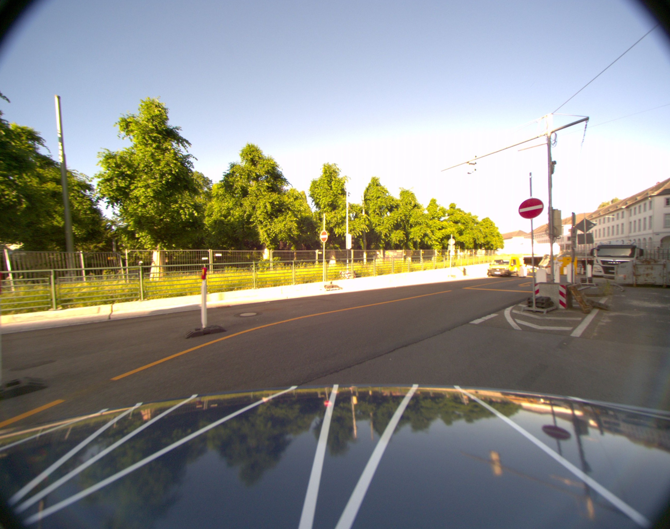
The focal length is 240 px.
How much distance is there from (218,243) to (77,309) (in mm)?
17792

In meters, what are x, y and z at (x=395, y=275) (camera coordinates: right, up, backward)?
(4.19, -0.64, -16.77)

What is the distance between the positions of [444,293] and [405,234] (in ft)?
64.2

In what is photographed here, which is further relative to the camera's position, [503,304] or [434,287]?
[434,287]

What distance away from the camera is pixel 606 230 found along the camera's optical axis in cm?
6741

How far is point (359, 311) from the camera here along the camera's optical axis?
8118 mm

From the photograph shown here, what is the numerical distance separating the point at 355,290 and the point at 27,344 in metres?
11.6

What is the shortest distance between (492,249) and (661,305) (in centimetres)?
6715

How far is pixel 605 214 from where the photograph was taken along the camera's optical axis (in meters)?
66.3

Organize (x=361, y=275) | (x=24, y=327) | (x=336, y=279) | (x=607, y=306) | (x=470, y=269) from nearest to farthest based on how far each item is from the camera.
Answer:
(x=24, y=327), (x=607, y=306), (x=336, y=279), (x=361, y=275), (x=470, y=269)

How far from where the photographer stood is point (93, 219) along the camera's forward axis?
73.1 feet

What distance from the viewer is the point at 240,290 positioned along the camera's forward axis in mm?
10315

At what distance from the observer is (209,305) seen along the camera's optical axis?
30.5 ft

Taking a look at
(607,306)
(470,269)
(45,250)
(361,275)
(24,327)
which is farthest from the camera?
(470,269)

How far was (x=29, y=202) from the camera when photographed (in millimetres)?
10963

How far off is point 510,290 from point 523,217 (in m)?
8.53

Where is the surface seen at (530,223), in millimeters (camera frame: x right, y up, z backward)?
(5556, 1238, -6732)

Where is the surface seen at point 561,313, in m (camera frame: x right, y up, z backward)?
(6.49, -1.33, -6.79)

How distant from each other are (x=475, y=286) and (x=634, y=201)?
74516 millimetres

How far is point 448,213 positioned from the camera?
135 ft

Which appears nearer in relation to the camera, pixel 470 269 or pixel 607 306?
pixel 607 306

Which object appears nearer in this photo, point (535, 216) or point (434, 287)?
point (535, 216)

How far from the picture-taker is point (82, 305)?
7972 millimetres
